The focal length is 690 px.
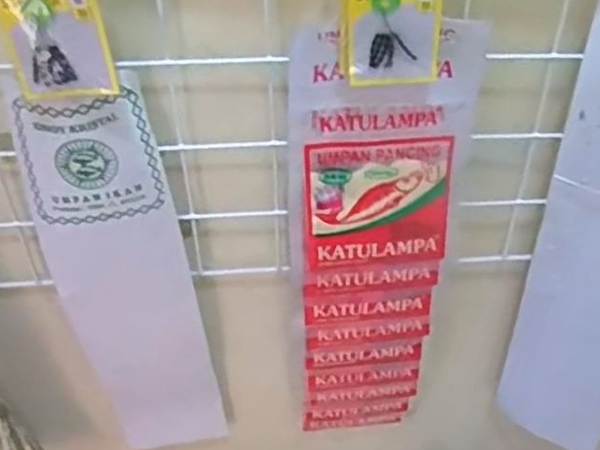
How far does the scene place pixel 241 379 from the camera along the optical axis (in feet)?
2.14

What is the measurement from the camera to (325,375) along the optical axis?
1.946 feet

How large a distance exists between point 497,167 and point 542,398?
0.25 meters

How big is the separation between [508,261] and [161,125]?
28.6cm

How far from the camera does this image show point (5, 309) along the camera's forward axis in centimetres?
58.4

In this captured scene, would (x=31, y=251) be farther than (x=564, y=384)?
No

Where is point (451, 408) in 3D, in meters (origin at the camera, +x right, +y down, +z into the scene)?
(0.161, 0.194, 0.722)

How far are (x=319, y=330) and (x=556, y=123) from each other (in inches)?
9.31

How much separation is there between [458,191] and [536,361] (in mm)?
195

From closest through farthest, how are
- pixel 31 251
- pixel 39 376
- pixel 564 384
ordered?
pixel 31 251
pixel 564 384
pixel 39 376

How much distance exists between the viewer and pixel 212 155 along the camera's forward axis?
47.4 centimetres

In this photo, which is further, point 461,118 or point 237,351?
point 237,351

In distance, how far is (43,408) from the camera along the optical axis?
67.1cm

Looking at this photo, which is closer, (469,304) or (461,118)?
(461,118)

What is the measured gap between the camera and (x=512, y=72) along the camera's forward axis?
0.42 metres

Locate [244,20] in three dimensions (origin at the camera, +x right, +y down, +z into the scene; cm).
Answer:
(-3.2, -11.9, 40.7)

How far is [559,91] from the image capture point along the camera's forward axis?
0.44 metres

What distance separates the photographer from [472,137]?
17.64 inches

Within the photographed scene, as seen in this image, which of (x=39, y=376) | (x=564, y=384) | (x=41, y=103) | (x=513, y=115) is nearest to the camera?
(x=41, y=103)

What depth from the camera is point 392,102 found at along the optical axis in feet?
1.41

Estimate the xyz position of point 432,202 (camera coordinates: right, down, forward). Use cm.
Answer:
(9.1, -1.6, 46.9)

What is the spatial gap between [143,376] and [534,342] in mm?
329

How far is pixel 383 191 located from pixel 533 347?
0.715ft
